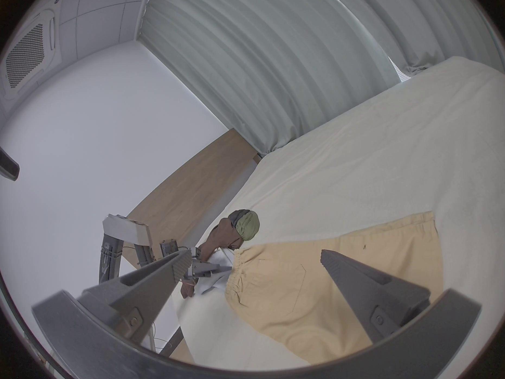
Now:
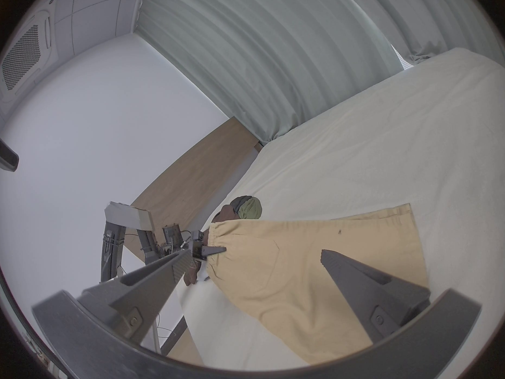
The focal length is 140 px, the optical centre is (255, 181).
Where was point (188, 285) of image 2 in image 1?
[185, 298]
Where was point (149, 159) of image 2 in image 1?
[148, 169]
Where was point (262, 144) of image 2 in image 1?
[261, 156]
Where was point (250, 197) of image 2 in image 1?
[248, 211]
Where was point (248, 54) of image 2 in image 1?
[248, 67]
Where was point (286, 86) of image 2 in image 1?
[285, 99]
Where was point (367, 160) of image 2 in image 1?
[364, 177]
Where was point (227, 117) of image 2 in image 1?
[226, 128]
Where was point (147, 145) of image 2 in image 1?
[146, 155]
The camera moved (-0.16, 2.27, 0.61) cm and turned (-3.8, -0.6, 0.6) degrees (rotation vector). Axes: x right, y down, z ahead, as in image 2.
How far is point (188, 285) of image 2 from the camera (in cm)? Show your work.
Match in image 1: (185, 298)
Lens distortion: too large to triangulate
Estimated depth: about 50.0 cm
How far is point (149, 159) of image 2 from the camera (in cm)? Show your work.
Match in image 1: (148, 169)
Lens distortion: too large to triangulate
Estimated depth: about 91.4 cm
